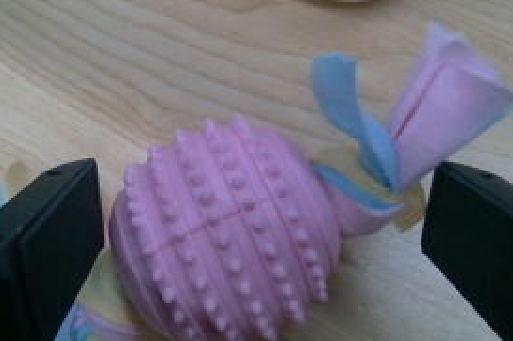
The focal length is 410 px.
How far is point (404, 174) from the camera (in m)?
0.08
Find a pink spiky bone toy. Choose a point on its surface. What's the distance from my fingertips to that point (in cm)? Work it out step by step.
Where the fingertips would meet: at (261, 191), depth ≈ 11.2 cm
Pink spiky bone toy: at (236, 211), depth ≈ 7.3 cm
Ahead = object depth - fingertip depth = 7.3 - 11.2 = -3.9 cm
Right of the fingertips ≈ -0.8 cm
Down from the fingertips ≈ 0.1 cm
Straight-line distance = √(ahead² + right² + down²) = √((-3.9)² + (-0.8)² + 0.1²) = 4.0 cm
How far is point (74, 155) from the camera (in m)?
0.15
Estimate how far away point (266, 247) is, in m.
0.07
